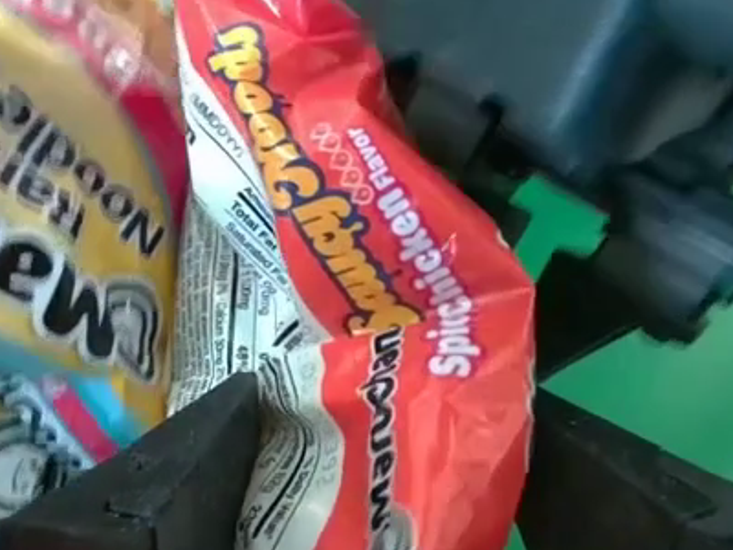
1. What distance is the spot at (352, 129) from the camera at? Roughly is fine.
About 9 centimeters.
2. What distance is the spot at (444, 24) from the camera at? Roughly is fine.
About 8 centimeters.
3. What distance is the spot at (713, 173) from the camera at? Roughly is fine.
About 12 centimeters.
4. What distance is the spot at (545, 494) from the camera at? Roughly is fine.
About 9 centimeters.
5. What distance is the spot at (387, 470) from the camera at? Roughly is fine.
About 8 centimeters.
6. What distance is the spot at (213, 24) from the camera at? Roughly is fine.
About 9 centimeters.
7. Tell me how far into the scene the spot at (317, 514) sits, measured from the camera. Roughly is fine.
About 8 centimeters.
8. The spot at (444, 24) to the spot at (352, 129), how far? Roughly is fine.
About 2 centimeters.
